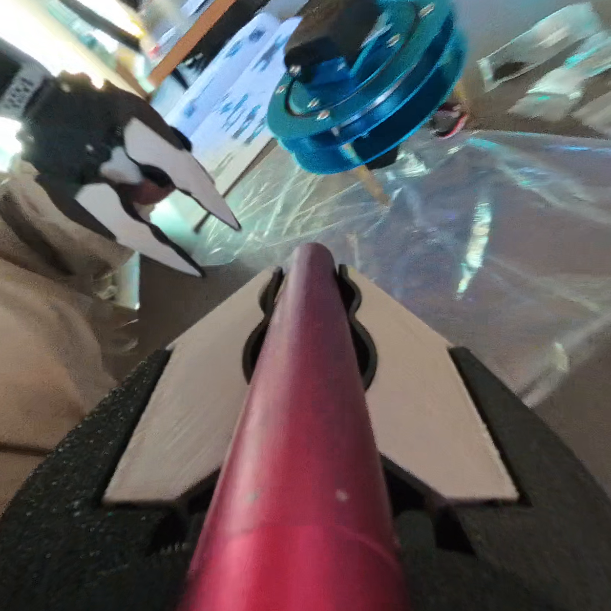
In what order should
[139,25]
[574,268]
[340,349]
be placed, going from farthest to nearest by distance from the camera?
1. [139,25]
2. [574,268]
3. [340,349]

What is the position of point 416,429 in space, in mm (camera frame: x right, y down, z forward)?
(21, 23, 73)

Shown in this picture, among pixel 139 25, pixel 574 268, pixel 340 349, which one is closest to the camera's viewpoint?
pixel 340 349

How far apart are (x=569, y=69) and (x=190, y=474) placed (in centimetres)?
27.5

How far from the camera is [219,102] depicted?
555mm

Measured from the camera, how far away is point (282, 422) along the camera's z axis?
0.200 feet

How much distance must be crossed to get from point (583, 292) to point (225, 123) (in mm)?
469

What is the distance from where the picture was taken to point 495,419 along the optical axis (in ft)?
0.245

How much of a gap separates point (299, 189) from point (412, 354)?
267 millimetres

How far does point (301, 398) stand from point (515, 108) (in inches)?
9.68

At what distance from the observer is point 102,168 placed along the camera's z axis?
29.4 centimetres

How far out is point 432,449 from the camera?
0.228ft

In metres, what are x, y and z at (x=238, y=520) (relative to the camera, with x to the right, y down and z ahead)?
(-0.008, 0.027, 0.049)

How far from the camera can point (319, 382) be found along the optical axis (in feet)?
0.228

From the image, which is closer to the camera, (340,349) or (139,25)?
(340,349)

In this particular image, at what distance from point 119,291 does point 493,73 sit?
418mm

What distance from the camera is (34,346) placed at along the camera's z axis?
331 mm

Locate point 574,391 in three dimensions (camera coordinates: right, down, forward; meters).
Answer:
(0.102, 0.033, 0.146)

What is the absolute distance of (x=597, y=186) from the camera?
17.7 centimetres

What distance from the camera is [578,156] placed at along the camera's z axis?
0.623 ft

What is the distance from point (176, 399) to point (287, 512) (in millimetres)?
41

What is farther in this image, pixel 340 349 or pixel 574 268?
pixel 574 268
